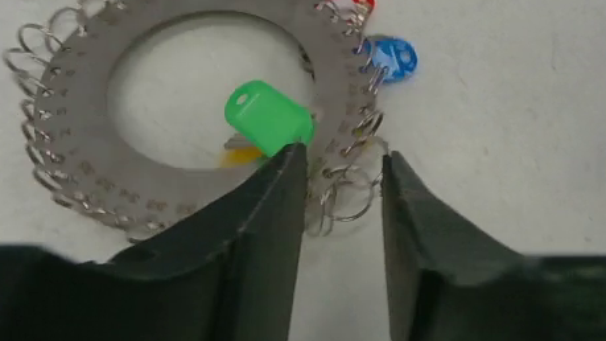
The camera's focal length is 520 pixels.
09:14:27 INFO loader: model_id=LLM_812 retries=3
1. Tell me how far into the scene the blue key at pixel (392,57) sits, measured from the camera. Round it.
~26 cm
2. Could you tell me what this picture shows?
A dark two-fingered gripper reaches over a pale surface toward a grey ring-shaped plate edged with wire loops, with some brightly coloured key-like pieces around it.
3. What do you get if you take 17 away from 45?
28
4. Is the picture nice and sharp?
No, it looks soft and a little blurry, with fine details smeared.
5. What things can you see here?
There is a grey ring with wire loops along its edge, green, yellow, blue and red key-like pieces, and two black gripper fingers.
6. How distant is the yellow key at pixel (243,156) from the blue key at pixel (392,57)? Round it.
~9 cm
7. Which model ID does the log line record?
LLM_812
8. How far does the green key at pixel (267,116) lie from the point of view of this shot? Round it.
~21 cm
